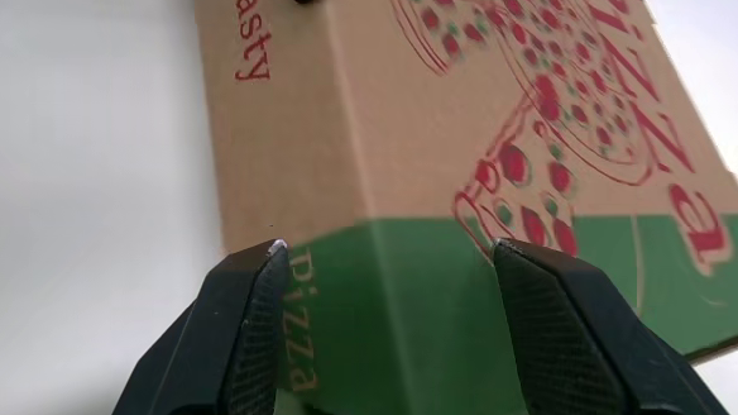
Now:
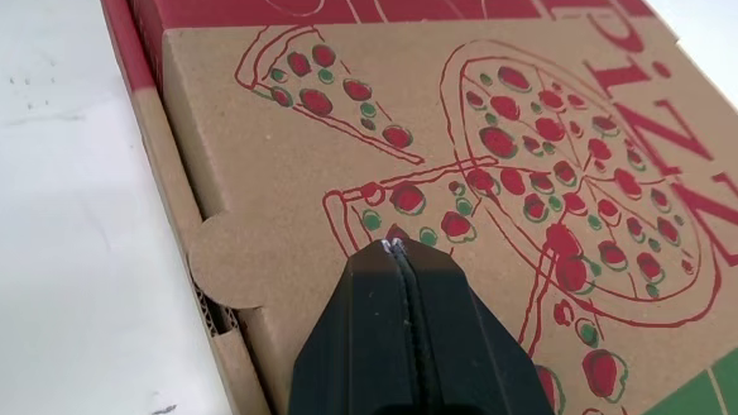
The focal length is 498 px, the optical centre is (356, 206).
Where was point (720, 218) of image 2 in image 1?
[658, 138]
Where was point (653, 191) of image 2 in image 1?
[615, 97]
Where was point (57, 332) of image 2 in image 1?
[93, 129]
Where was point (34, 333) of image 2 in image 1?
[73, 125]
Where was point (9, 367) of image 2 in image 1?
[49, 148]
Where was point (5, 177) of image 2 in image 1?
out of view
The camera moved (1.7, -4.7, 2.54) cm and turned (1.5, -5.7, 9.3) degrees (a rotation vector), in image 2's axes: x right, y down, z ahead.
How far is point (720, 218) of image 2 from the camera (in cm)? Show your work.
Match in image 1: (658, 138)
Lens distortion: small
Without the rotation = (658, 138) rotated by (-1.5, 5.7, -9.3) degrees = (713, 92)
Parallax in y = 92 − 218 = -126 px
Pixels from centre = 92 − 206 = -114 px
Depth = (focal length × move down − pixels from centre × move ahead) ÷ parallax = (498 × (-4.7) − (-114) × 2.54) ÷ (-126) = (-2340.6 − (-289.56)) ÷ (-126) = -2051.04 ÷ (-126) = 16.3 cm
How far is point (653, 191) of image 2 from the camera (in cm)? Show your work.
Match in image 1: (615, 97)
Lens distortion: small
Without the rotation = (615, 97) rotated by (-1.5, 5.7, -9.3) degrees = (658, 58)
Parallax in y = 58 − 191 = -133 px
Pixels from centre = 58 − 206 = -148 px
Depth = (focal length × move down − pixels from centre × move ahead) ÷ parallax = (498 × (-4.7) − (-148) × 2.54) ÷ (-133) = (-2340.6 − (-375.92)) ÷ (-133) = -1964.68 ÷ (-133) = 14.8 cm
